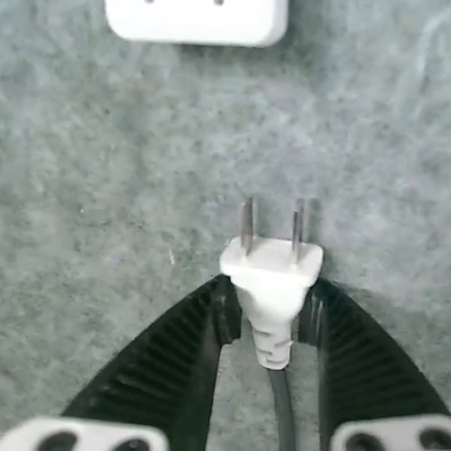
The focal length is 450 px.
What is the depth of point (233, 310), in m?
0.11
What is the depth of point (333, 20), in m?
0.09
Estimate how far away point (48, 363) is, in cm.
14.5
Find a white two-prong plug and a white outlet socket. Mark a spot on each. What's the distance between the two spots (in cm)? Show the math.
White two-prong plug: at (272, 265), depth ≈ 10.9 cm
White outlet socket: at (195, 5), depth ≈ 7.4 cm
Offset across the image ≈ 4.8 cm
Depth offset = 10.9 − 7.4 = 3.5 cm
Distance = √(offset across the image² + depth offset²) = √(4.8² + 3.5²) = 5.9 cm
